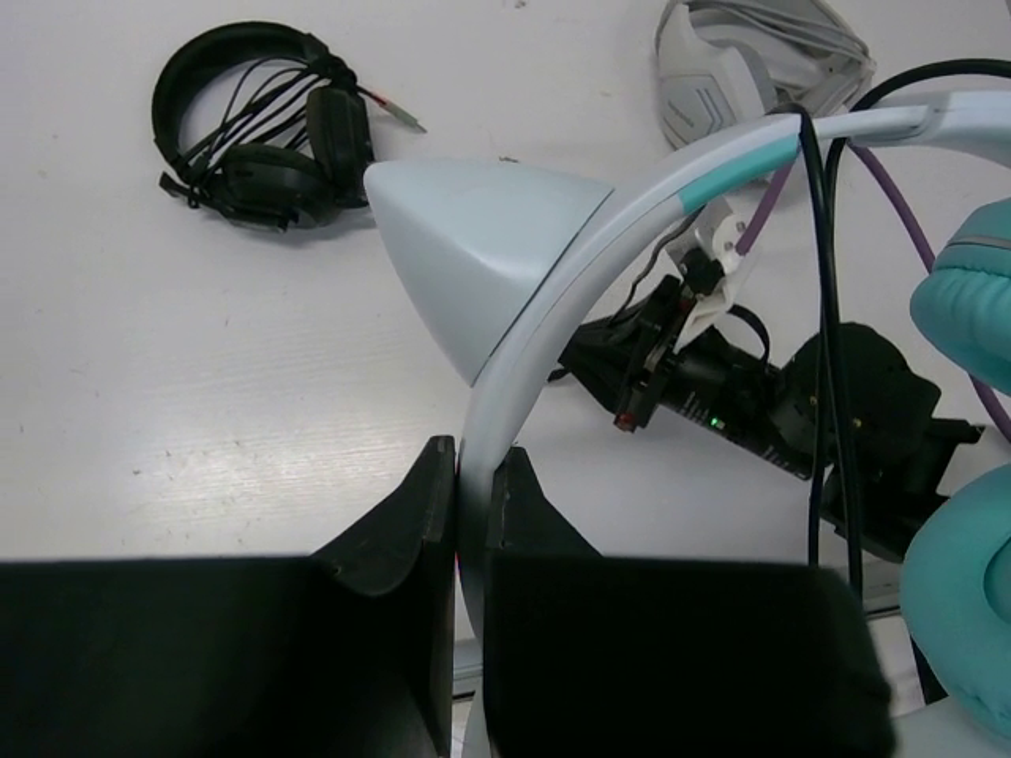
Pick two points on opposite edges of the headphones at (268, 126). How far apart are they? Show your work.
Physical size ≈ 16.8 cm
Opposite edges: (154, 126), (367, 126)
Size in pixels = 367 − 154 = 213 px
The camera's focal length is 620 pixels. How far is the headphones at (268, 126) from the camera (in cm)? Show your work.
Distance = focal length × physical size / size in pixels = 620 × 16.8 / 213 = 48.9 cm
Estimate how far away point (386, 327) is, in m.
0.508
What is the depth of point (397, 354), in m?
0.505
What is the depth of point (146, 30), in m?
0.529
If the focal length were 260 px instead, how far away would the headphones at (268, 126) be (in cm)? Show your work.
Distance = focal length × physical size / size in pixels = 260 × 16.8 / 213 = 20.5 cm
